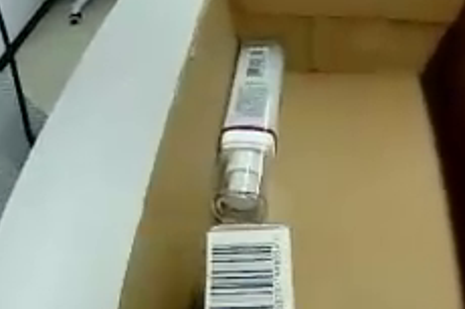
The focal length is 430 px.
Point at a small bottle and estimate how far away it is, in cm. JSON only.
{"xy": [249, 140], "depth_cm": 21.2}
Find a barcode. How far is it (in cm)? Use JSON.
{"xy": [243, 293], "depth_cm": 13.1}
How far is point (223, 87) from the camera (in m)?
0.23
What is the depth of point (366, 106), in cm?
25.6
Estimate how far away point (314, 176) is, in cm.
23.0
